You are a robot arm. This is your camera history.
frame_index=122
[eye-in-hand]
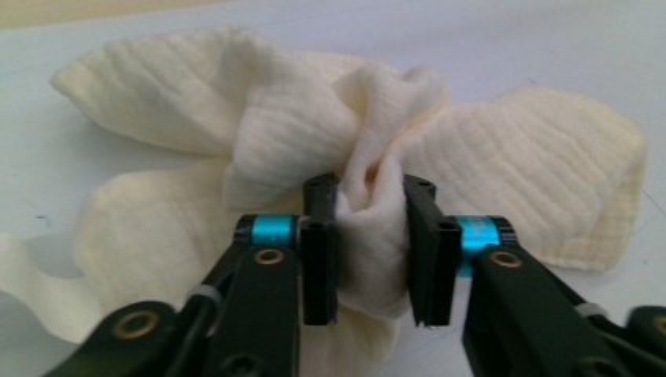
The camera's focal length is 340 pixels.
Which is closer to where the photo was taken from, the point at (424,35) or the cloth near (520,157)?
cloth near (520,157)

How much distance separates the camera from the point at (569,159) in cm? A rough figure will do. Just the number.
12

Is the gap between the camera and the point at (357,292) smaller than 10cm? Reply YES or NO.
YES.

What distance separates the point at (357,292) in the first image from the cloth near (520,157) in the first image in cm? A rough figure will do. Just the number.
8

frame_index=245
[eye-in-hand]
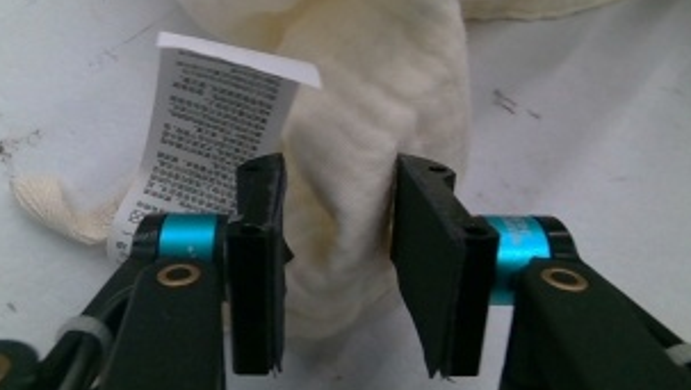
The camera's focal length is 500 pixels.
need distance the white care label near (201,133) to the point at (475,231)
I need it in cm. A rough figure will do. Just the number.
5

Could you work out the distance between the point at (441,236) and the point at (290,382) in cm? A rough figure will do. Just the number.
6

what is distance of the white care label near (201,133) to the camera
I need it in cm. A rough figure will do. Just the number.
9

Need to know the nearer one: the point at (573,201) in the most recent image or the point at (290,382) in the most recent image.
point at (290,382) in the most recent image

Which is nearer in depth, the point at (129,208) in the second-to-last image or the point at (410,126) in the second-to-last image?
point at (129,208) in the second-to-last image

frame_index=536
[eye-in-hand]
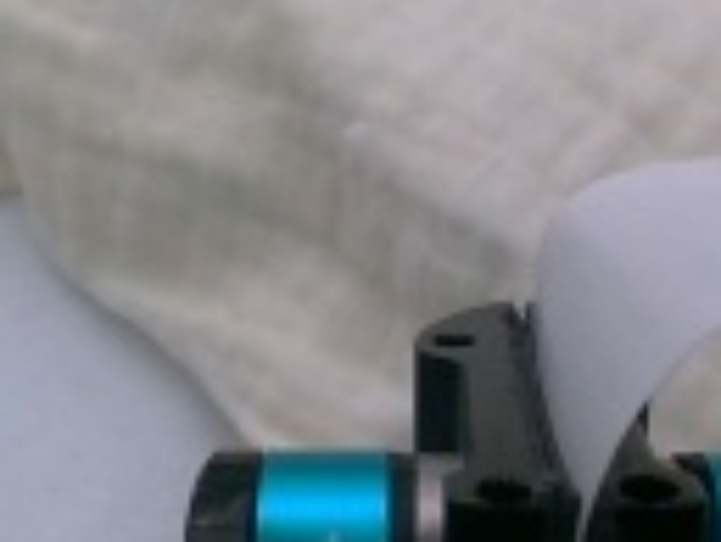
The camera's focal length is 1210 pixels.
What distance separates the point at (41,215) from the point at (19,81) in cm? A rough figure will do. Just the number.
2

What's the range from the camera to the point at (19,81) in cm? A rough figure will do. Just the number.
16

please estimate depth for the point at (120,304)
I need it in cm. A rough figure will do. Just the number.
15

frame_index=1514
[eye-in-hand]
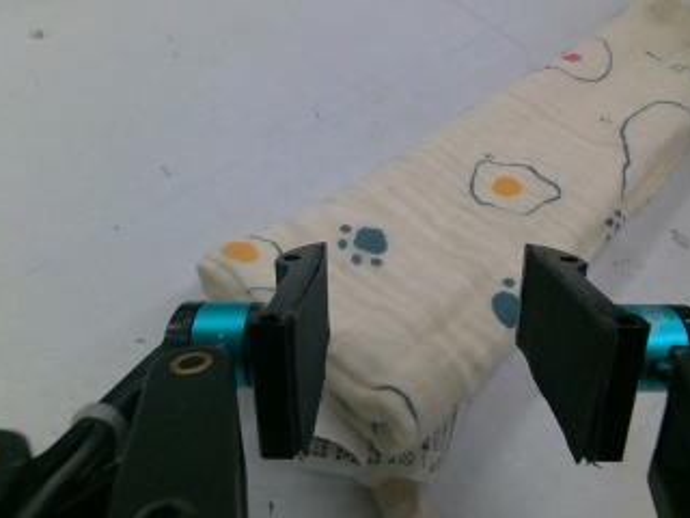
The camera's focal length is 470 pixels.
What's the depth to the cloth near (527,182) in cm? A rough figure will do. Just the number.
16

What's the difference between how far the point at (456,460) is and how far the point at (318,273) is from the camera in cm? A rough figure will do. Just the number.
4

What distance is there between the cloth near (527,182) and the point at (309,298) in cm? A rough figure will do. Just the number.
11

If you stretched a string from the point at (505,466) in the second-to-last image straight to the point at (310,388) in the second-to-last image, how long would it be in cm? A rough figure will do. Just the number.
5

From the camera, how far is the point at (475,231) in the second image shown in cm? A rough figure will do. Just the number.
7

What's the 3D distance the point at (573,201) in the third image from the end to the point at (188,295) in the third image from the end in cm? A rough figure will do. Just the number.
12

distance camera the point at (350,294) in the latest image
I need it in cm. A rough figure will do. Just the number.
12

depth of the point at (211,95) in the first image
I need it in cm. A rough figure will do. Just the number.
11

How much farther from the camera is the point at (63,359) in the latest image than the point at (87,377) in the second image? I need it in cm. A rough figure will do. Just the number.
8

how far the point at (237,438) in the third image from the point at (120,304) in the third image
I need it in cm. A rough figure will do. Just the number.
3

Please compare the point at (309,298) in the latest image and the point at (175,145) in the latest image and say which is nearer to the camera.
point at (309,298) in the latest image

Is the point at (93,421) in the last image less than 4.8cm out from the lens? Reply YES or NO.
NO.

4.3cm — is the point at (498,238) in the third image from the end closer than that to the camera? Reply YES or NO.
NO.

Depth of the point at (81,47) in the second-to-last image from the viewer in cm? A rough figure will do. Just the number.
16

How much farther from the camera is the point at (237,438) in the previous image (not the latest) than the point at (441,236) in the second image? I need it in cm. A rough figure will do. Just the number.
5

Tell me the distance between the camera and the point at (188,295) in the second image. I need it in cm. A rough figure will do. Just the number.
6

